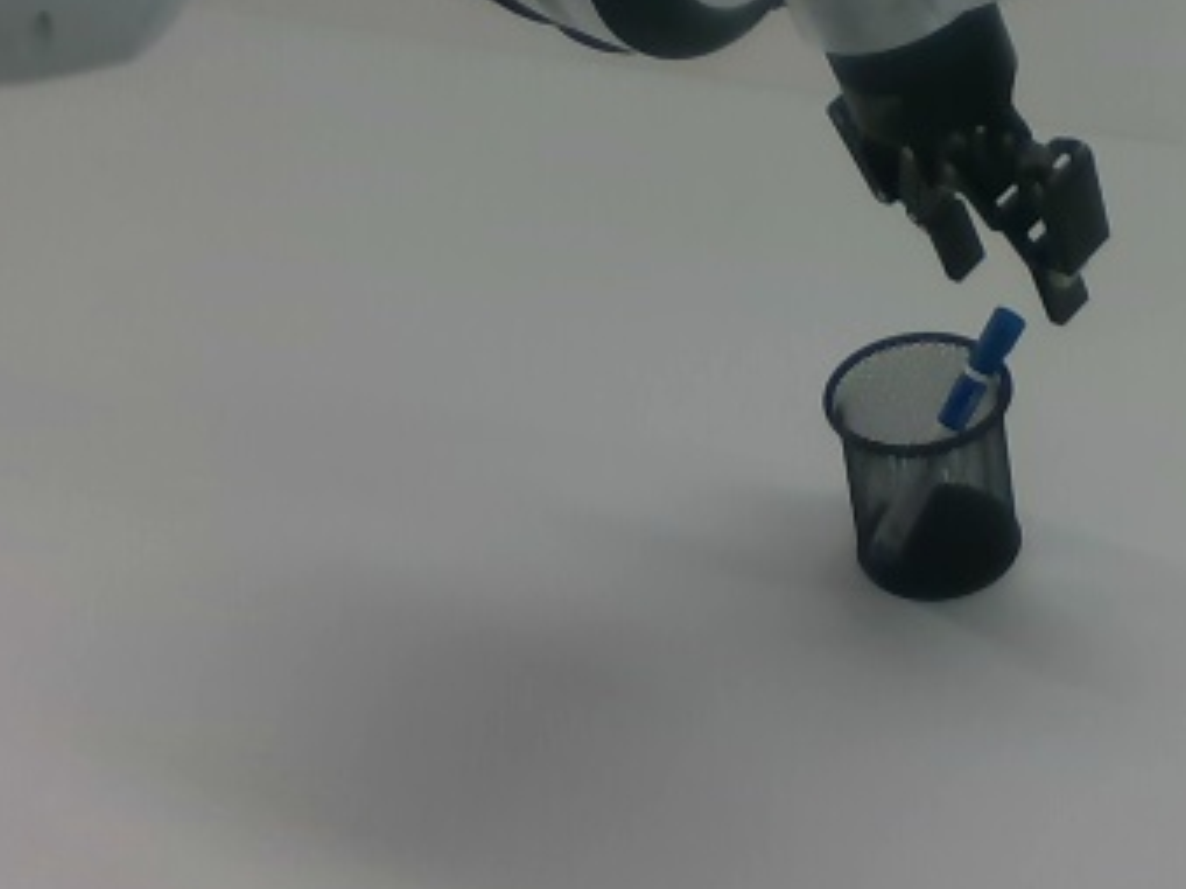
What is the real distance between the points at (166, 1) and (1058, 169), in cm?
38.2
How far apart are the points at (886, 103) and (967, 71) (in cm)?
3.5
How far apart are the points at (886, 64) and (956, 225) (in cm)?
15.4
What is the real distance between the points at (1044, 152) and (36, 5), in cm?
42.6
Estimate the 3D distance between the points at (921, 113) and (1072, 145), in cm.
6.4
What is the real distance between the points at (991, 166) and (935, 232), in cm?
9.3
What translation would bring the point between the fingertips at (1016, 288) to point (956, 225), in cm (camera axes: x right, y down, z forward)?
-2.7, -2.9, 0.8
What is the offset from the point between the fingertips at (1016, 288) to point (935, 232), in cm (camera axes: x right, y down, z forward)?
-3.7, -2.6, 0.0
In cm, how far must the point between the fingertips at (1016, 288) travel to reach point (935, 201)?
5.5
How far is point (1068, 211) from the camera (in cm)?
88.2
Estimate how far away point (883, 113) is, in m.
0.872
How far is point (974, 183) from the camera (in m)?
0.903
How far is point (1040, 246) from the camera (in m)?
0.915
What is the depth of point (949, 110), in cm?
86.7
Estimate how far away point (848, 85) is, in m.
0.876
